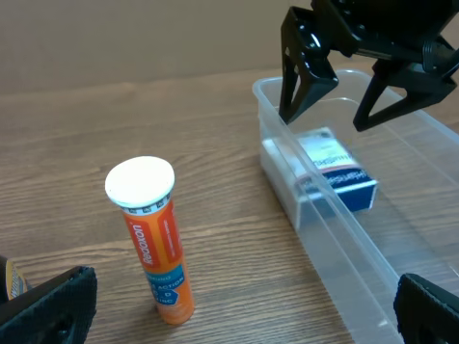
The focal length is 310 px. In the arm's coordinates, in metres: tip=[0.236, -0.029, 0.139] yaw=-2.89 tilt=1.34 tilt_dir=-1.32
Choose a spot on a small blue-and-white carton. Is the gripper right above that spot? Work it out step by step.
Small blue-and-white carton: pixel (336, 169)
Where the gripper would land: below the image
Error right in the image ≈ 0.086 m
Error up in the image ≈ 0.178 m
Image right, in the arm's axes = (cos(yaw), sin(yaw)) = (cos(-2.89), sin(-2.89)) = (-0.969, -0.249)
Image up, in the arm's axes = (-sin(yaw), cos(yaw)) = (0.249, -0.969)
Move = error right × image right + error up × image up = 0.086 × (-0.969, -0.249) + 0.178 × (0.249, -0.969) = (-0.039, -0.194) m
Goal = tip + move = (0.236, -0.029) + (-0.039, -0.194) = (0.197, -0.223) m
Distance to move = √((-0.039)² + (-0.194)²) = 0.198 m
Lined up (within 0.02 m)? 0.198 ≥ 0.02, so no
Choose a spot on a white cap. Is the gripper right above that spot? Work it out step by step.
White cap: pixel (140, 181)
Where the gripper would land: below the image
Error right in the image ≈ -0.051 m
Error up in the image ≈ 0.065 m
Image right, in the arm's axes = (cos(yaw), sin(yaw)) = (cos(-2.89), sin(-2.89)) = (-0.969, -0.249)
Image up, in the arm's axes = (-sin(yaw), cos(yaw)) = (0.249, -0.969)
Move = error right × image right + error up × image up = -0.051 × (-0.969, -0.249) + 0.065 × (0.249, -0.969) = (0.066, -0.050) m
Goal = tip + move = (0.236, -0.029) + (0.066, -0.050) = (0.302, -0.079) m
Distance to move = √(0.066² + (-0.050)²) = 0.083 m
Lined up (within 0.02 m)? 0.083 ≥ 0.02, so no
